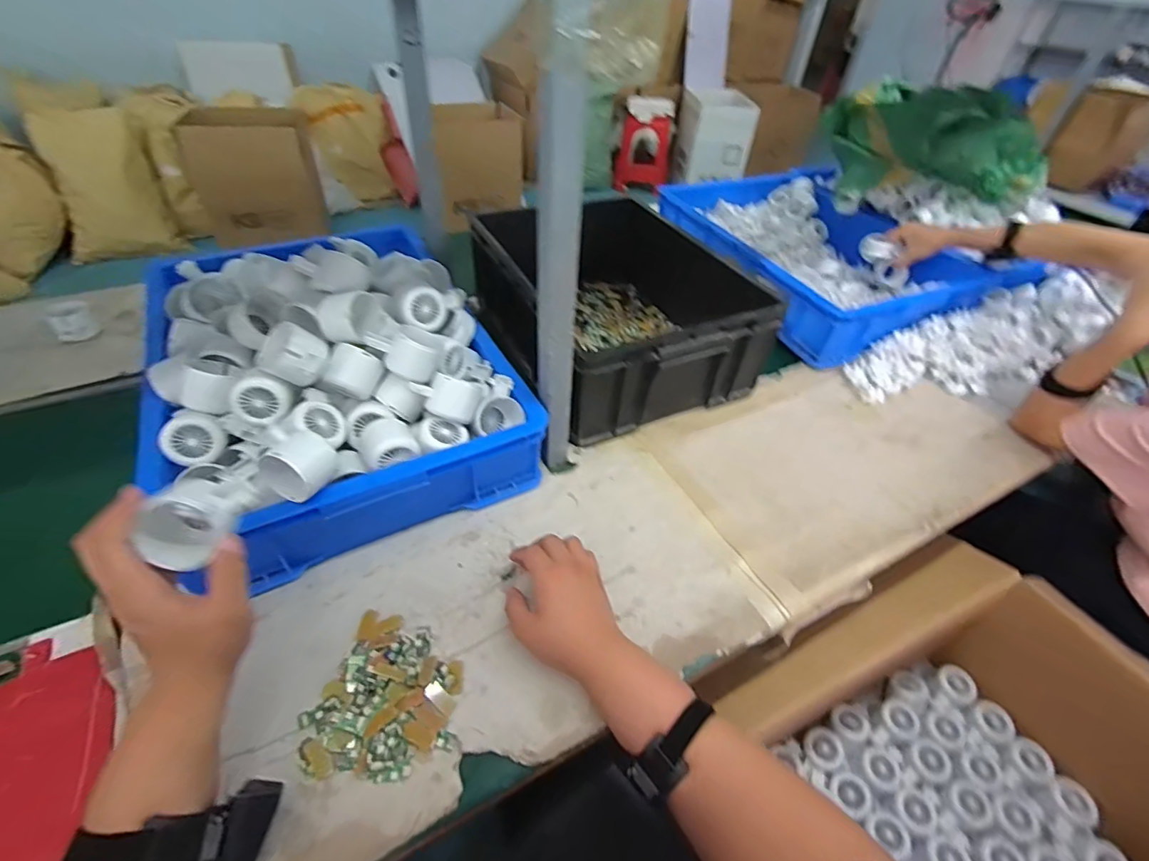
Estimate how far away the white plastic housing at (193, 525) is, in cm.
40.8
